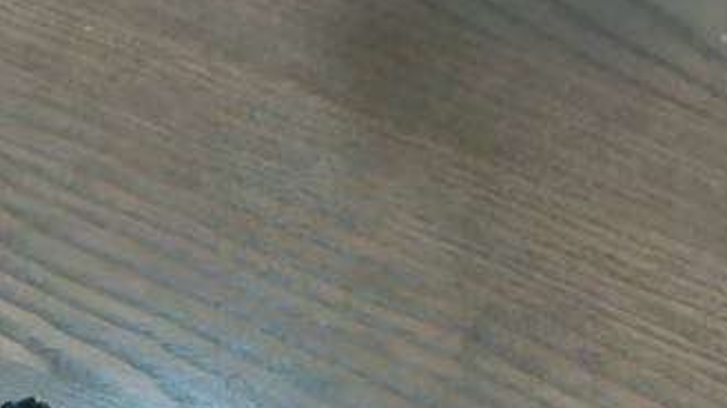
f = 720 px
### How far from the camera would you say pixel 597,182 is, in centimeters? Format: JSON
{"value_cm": 30.1}

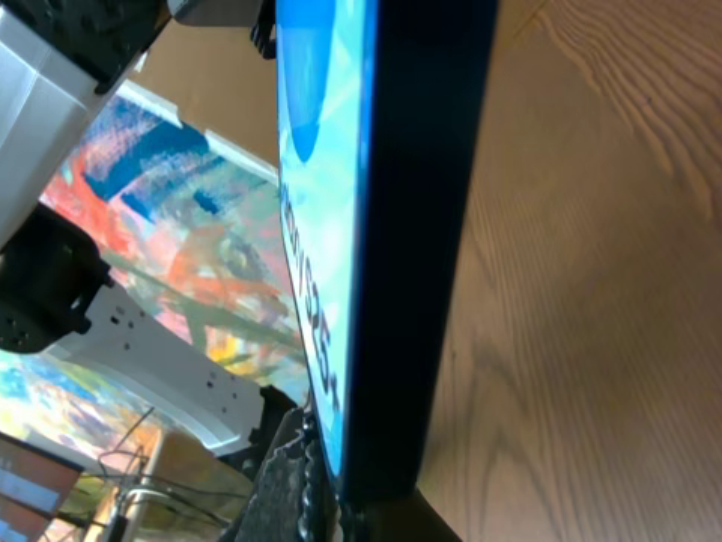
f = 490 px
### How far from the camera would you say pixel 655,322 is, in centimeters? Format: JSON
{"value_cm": 35.6}

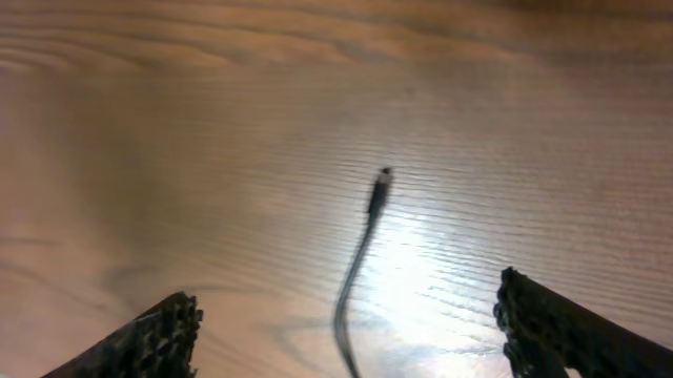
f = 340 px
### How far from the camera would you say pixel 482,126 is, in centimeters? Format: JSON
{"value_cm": 19.0}

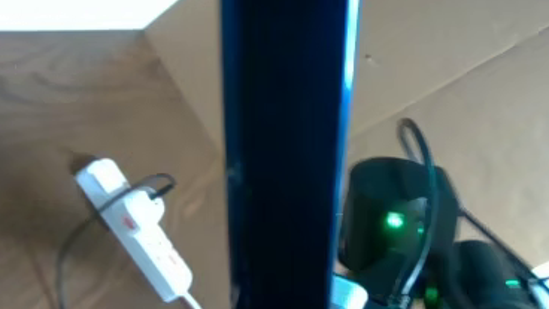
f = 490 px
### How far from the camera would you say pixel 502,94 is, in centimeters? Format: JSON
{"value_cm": 84.2}

